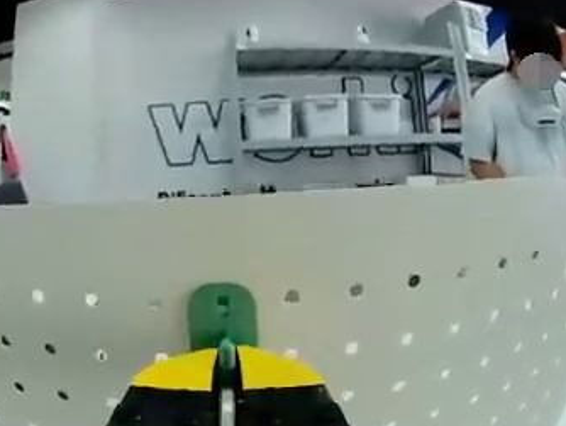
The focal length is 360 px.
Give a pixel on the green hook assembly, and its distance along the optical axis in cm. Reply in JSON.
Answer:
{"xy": [222, 319], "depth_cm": 12.6}

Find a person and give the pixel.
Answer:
[536, 121]

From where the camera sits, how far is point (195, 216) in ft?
0.411

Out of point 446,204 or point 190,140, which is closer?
point 446,204

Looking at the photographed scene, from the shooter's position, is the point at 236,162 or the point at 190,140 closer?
the point at 236,162

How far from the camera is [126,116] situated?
7.636 feet

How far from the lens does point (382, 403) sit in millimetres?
149

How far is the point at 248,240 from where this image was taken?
12.9 centimetres

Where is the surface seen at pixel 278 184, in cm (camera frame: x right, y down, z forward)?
(-2.9, -20.2, 253.0)

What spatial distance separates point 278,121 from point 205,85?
0.756 metres

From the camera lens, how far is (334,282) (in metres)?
0.136

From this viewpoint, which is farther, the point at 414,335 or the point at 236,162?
the point at 236,162

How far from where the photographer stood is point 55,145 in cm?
205.0

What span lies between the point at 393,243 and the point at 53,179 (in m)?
2.515

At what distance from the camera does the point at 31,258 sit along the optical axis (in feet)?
0.387

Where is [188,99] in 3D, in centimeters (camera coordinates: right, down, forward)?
(-65.6, -80.5, 239.0)

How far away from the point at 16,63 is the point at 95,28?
680 mm

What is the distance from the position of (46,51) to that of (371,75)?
2.455 meters

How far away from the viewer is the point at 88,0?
6.475 feet
